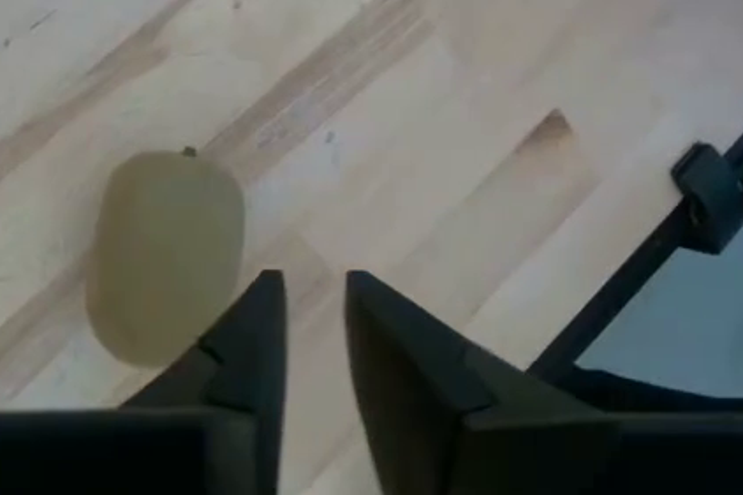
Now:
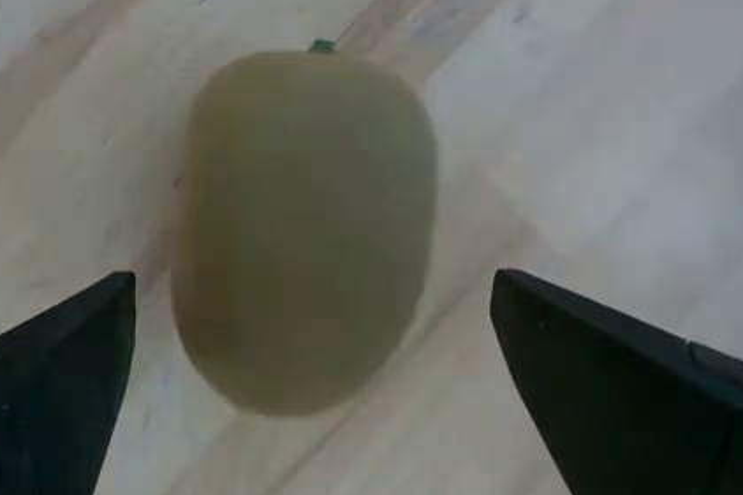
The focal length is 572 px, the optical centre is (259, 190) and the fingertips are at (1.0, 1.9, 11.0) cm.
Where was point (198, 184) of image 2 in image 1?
[107, 226]
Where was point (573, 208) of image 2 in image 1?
[356, 260]
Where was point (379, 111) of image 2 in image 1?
[209, 189]
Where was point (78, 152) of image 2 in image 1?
[36, 198]
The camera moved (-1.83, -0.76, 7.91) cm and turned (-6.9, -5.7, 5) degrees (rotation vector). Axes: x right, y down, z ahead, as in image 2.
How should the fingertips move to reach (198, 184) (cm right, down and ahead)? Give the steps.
Same point in image 1: (107, 226)
Lens distortion: small
Corrected for the turn = (107, 226) rotated by (6.9, 5.7, -5) degrees = (167, 167)
Parallax in x = 167 - 198 = -31 px
Pixels from centre = 167 - 259 = -92 px
Depth = (focal length × move right - pixels from centre × move ahead) / parallax = (572 × (-1.83) - (-92) × 7.91) / (-31) = (-1046.76 - (-727.72)) / (-31) = -319.04 / (-31) = 10.3 cm
Right of the camera = (x - centre x) × depth / focal length = (198 - 259) × 10.3 / 572 = -1.1 cm
Down from the camera = (y - centre y) × depth / focal length = (184 - 190) × 10.3 / 572 = -0.1 cm
From the fingertips = (right, down, depth) - fingertips = (-1.1, -0.1, 10.3) - (1.0, 1.9, 11.0) = (-2.1, -2.0, -0.7) cm
If I closed now, would that point be between the fingertips? no
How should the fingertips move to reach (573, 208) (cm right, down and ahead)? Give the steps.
Same point in image 1: (356, 260)
Lens distortion: small
Corrected for the turn = (356, 260) rotated by (6.9, 5.7, -5) degrees = (418, 180)
Parallax in x = 418 - 573 = -155 px
Pixels from centre = 418 - 259 = 159 px
Depth = (focal length × move right - pixels from centre × move ahead) / parallax = (572 × (-1.83) - 159 × 7.91) / (-155) = (-1046.76 - 1257.69) / (-155) = -2304.45 / (-155) = 14.9 cm
Right of the camera = (x - centre x) × depth / focal length = (573 - 259) × 14.9 / 572 = 8.2 cm
Down from the camera = (y - centre y) × depth / focal length = (208 - 190) × 14.9 / 572 = 0.5 cm
From the fingertips = (right, down, depth) - fingertips = (8.2, 0.5, 14.9) - (1.0, 1.9, 11.0) = (7.2, -1.4, 3.9) cm
If I closed now, would that point be between the fingertips? no
